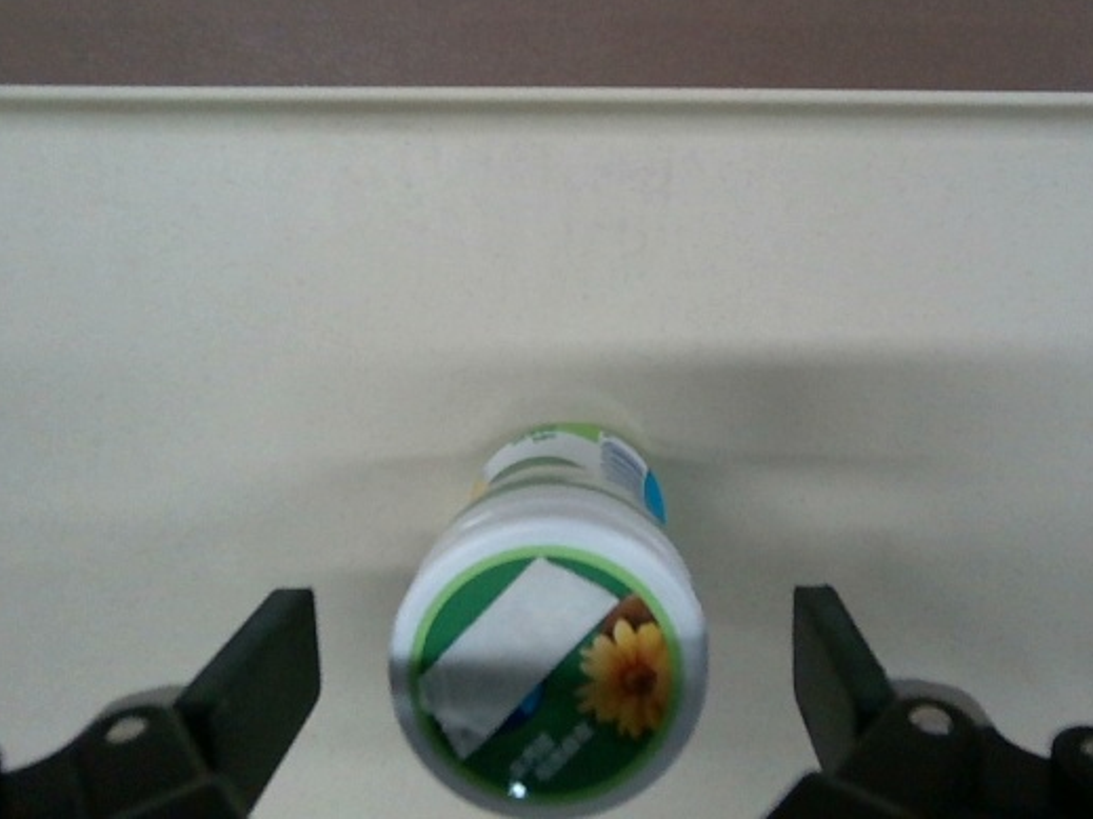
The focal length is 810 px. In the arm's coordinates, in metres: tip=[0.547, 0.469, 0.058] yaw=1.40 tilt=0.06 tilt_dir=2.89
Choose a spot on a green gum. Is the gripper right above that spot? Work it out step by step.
Green gum: at (550, 668)
Where the gripper would land: (559, 593)
Error right in the picture ≈ 0.000 m
Error up in the picture ≈ -0.001 m
Picture right, in the arm's axes = (cos(yaw), sin(yaw)) = (cos(1.40), sin(1.40)) = (0.170, 0.985)
Picture up, in the arm's axes = (-sin(yaw), cos(yaw)) = (-0.985, 0.170)
Move = error right × picture right + error up × picture up = 0.000 × (0.170, 0.985) + (-0.001) × (-0.985, 0.170) = (0.001, 0.000) m
Goal = tip + move = (0.547, 0.469) + (0.001, 0.000) = (0.548, 0.469) m
Distance to move = √(0.001² + 0.000²) = 0.001 m
Lined up (within 0.02 m)? 0.001 < 0.02, so yes
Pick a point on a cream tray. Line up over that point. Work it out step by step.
Cream tray: at (559, 274)
Where the gripper would land: (559, 593)
Error right in the picture ≈ -0.002 m
Error up in the picture ≈ 0.060 m
Picture right, in the arm's axes = (cos(yaw), sin(yaw)) = (cos(1.40), sin(1.40)) = (0.170, 0.985)
Picture up, in the arm's axes = (-sin(yaw), cos(yaw)) = (-0.985, 0.170)
Move = error right × picture right + error up × picture up = -0.002 × (0.170, 0.985) + 0.060 × (-0.985, 0.170) = (-0.059, 0.008) m
Goal = tip + move = (0.547, 0.469) + (-0.059, 0.008) = (0.488, 0.477) m
Distance to move = √((-0.059)² + 0.008²) = 0.060 m
Lined up before the move (within 0.02 m)? 0.060 ≥ 0.02, so no
